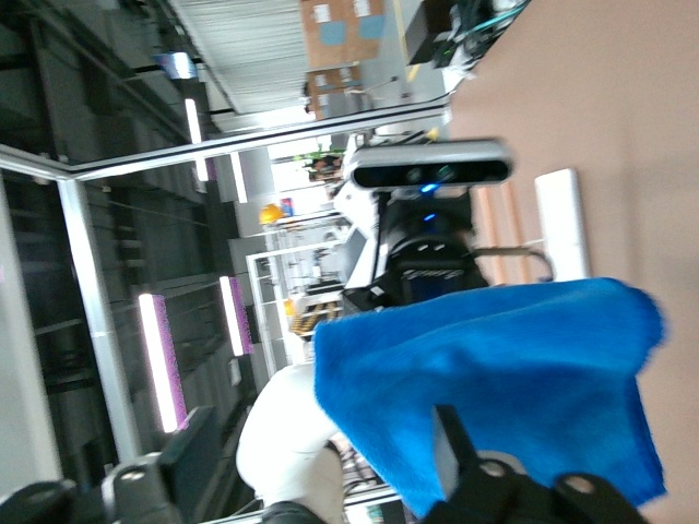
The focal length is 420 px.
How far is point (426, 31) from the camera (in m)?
1.007
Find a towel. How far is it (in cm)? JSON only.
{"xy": [537, 362], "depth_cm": 17.0}
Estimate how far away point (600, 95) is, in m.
0.622
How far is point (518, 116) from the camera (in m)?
0.869
